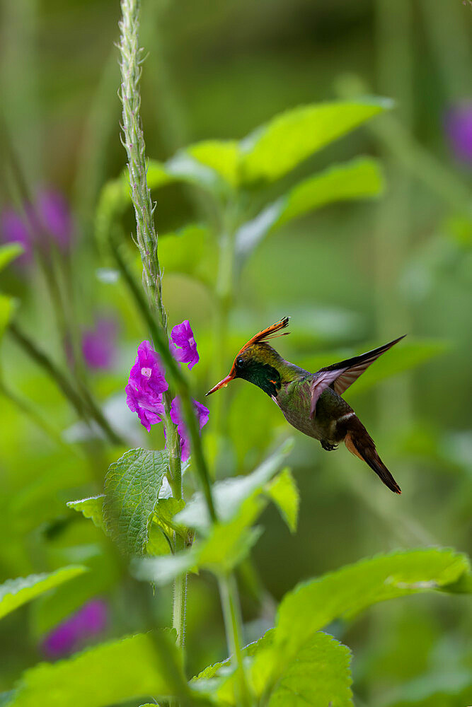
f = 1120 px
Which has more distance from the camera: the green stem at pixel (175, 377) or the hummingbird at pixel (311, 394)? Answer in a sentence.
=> Checking the hummingbird at pixel (311, 394) against the green stem at pixel (175, 377), the farther from the camera turns out to be the hummingbird.
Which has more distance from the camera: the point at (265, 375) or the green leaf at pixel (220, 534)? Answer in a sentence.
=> Checking the green leaf at pixel (220, 534) against the point at (265, 375), the farther from the camera turns out to be the point at (265, 375).
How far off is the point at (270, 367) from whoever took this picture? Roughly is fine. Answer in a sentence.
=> From the viewpoint of this photo, the point at (270, 367) is 15 inches away.
